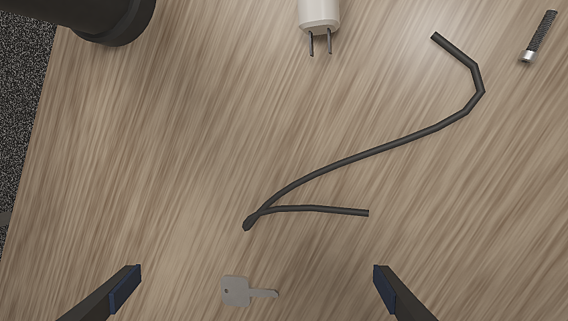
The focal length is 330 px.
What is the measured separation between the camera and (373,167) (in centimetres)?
23.7

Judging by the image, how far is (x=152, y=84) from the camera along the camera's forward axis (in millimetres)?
285

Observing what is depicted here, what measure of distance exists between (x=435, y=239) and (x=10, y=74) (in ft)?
6.380

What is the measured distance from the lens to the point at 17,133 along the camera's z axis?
156.4 cm

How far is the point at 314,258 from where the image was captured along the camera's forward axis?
0.259 metres

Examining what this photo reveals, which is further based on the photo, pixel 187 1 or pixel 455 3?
pixel 187 1

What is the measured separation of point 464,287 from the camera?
22.8 cm

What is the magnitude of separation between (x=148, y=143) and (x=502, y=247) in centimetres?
28.5

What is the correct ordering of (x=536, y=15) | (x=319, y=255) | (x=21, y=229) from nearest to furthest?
(x=536, y=15) → (x=319, y=255) → (x=21, y=229)

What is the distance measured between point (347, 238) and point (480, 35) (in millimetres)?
162

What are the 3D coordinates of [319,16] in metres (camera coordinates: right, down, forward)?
(0.023, -0.091, 0.209)

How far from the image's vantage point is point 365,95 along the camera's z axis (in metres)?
0.233

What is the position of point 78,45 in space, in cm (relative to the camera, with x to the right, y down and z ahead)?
(-19.0, -10.6, 30.5)

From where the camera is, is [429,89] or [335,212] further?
[335,212]

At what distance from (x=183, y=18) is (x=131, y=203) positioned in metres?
0.172

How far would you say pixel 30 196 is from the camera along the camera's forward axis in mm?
348

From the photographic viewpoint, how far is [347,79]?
9.25 inches
